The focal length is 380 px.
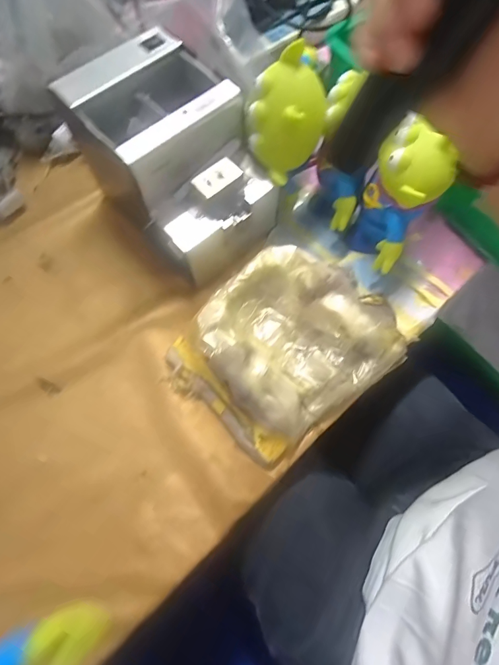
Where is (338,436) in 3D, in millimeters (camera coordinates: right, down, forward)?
(109, 127, 462)

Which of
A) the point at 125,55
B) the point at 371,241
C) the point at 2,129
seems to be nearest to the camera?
the point at 125,55

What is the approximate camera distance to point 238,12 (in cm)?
46.2

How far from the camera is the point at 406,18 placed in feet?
0.515

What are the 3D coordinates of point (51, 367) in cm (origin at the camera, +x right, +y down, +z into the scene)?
(-20.5, 3.6, 39.1)

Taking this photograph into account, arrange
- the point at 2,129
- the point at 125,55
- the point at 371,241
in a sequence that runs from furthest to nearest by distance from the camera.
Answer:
1. the point at 2,129
2. the point at 371,241
3. the point at 125,55

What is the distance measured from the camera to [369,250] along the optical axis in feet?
1.447

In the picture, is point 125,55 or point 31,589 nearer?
point 31,589

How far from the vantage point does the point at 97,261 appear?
1.454 feet

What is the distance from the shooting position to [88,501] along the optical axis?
1.141ft

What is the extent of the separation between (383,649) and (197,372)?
0.875 ft

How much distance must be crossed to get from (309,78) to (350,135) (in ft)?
0.293

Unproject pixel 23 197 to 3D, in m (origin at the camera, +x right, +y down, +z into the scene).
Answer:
(-0.284, -0.169, 0.474)

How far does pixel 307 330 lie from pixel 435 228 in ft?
0.690

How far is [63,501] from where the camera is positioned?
0.346 metres

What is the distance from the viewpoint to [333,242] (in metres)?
0.445

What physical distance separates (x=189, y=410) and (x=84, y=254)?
0.753 feet

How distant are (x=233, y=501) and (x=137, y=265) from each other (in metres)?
0.272

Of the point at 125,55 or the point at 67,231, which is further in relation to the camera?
the point at 67,231

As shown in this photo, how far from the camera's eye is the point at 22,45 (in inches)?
17.68

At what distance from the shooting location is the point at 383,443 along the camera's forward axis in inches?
17.94

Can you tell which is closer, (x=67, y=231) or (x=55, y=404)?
(x=55, y=404)

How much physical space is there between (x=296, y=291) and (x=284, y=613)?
317 mm
